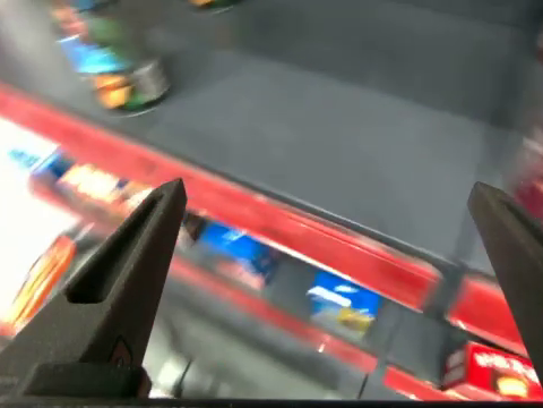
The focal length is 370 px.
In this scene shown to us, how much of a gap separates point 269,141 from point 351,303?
12.23 inches

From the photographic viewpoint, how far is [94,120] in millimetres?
369

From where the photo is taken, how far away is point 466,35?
1.207 ft

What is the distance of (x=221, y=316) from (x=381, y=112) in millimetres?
880

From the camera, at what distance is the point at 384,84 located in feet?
1.15

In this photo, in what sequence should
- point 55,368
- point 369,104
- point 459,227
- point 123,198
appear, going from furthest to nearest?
point 123,198 → point 369,104 → point 459,227 → point 55,368

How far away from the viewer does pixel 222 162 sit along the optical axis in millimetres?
328

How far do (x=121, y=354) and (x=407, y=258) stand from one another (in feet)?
0.73

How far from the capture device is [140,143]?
0.35 metres

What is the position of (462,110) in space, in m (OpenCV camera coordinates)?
(0.172, -0.085, 0.320)

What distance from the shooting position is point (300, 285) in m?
0.70

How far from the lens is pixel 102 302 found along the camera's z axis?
0.260ft

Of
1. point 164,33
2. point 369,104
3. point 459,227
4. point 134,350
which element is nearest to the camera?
point 134,350

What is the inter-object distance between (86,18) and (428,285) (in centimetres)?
33.6

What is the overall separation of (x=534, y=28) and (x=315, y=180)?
29.4 cm

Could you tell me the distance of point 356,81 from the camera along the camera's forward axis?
356 mm

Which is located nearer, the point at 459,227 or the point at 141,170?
the point at 459,227

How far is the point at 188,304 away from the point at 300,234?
0.88 m

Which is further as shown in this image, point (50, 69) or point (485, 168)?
point (50, 69)

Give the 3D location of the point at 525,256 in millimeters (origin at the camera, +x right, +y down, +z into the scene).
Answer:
(64, 13, 87)

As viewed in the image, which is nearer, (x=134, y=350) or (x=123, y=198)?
(x=134, y=350)

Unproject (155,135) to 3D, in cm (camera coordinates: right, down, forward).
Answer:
(-10.7, -6.4, 35.4)

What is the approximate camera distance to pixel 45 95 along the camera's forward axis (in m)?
0.38
